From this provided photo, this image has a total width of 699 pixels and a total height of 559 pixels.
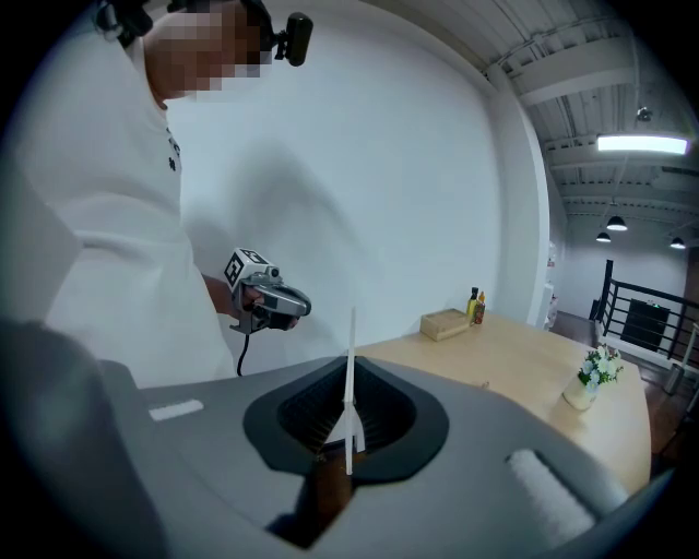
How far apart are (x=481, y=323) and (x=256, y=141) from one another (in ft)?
4.354

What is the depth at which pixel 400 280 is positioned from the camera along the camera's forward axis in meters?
0.675

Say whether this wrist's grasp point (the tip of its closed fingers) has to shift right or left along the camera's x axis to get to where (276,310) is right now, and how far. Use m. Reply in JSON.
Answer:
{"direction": "left", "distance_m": 0.129}

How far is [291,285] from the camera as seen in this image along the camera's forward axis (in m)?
0.531

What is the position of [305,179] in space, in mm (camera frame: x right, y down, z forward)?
(-150, -322, 493)

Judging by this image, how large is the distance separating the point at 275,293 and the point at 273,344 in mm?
348

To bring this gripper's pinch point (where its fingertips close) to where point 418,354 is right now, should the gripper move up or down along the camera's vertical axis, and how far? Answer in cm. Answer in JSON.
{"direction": "down", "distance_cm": 25.0}

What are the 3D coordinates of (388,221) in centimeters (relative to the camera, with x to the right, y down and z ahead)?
(14.8, -21.6, 61.6)

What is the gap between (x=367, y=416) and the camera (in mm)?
80

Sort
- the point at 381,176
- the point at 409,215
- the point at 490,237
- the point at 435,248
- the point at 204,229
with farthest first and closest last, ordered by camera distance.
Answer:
the point at 490,237
the point at 435,248
the point at 409,215
the point at 381,176
the point at 204,229

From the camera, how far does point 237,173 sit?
41.7 centimetres

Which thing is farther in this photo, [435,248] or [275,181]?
[435,248]

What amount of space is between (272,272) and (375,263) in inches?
15.12

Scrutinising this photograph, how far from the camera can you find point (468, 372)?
1.449 ft

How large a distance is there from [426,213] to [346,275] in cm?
45.7

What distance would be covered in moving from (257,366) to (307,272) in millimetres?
400

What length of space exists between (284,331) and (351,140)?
2.436 feet

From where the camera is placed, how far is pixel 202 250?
0.417 meters

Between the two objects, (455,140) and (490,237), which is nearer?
(455,140)

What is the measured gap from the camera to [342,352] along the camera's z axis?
631mm

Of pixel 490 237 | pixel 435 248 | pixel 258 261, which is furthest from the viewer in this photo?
pixel 490 237

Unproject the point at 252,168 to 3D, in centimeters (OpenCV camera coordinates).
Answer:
(-31.4, -34.8, 43.1)

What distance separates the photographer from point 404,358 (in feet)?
1.842

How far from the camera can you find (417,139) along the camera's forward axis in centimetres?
60.2

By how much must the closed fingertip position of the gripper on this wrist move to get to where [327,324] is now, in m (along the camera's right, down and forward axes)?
(-0.079, 0.127, 0.487)

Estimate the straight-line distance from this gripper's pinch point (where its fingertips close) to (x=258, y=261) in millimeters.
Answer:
310

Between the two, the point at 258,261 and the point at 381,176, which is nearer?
the point at 258,261
